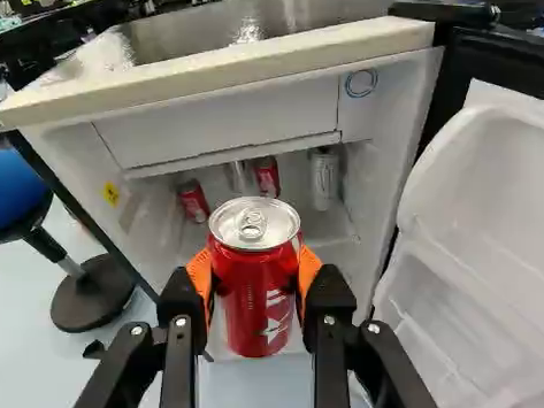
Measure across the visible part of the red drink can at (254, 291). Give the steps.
Real size ~ 12.2 cm
Opposite edges: (254, 197), (254, 356)
Size in pixels = 356 - 197 = 159 px
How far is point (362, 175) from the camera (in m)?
0.482
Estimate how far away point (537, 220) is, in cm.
20.4
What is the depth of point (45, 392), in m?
0.849
